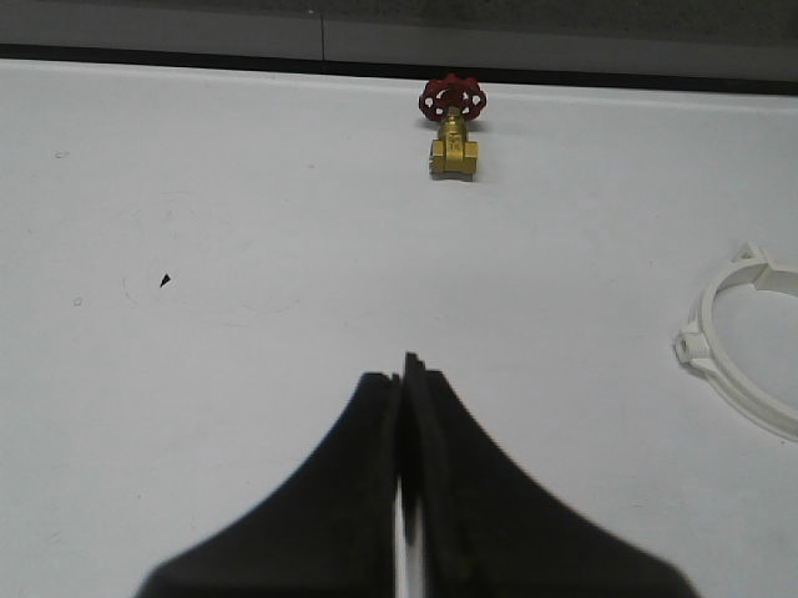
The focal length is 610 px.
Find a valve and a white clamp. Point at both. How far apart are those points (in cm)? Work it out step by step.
Valve: at (453, 100), depth ≈ 47.4 cm
White clamp: at (696, 345), depth ≈ 36.0 cm
Gap across the image ≈ 22.0 cm
Depth gap = 47.4 − 36.0 = 11.4 cm
Straight-line distance = √(gap across the image² + depth gap²) = √(22.0² + 11.4²) = 24.8 cm
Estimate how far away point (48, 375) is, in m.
0.346
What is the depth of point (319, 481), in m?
0.080
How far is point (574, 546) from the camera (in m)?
0.064
